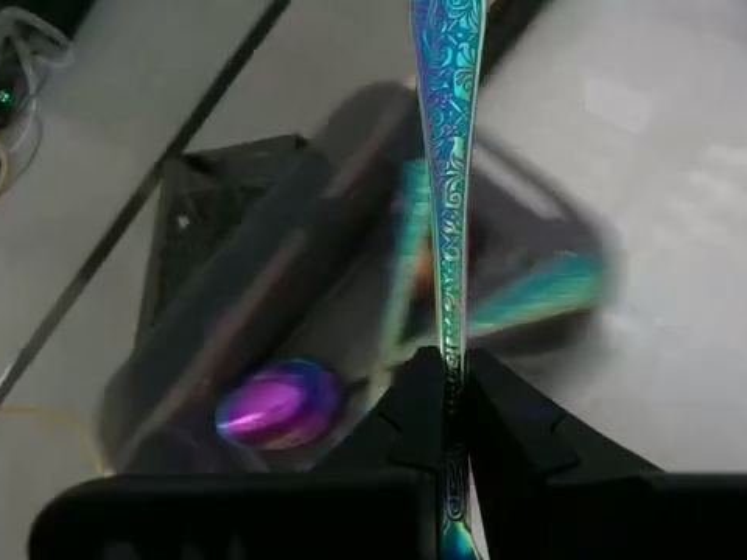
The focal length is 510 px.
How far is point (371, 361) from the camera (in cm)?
27.1
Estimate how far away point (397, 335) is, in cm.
26.8
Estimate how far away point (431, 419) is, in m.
0.073
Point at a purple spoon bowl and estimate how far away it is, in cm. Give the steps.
Position in the image: (279, 406)
Opposite edges: (264, 370), (294, 447)
Size in the image = √((294 − 264)² + (447 − 370)²) = 83 px
Real size ≈ 4.5 cm
Distance = focal length × real size / size in the image = 510 × 4.5 / 83 = 27.7 cm
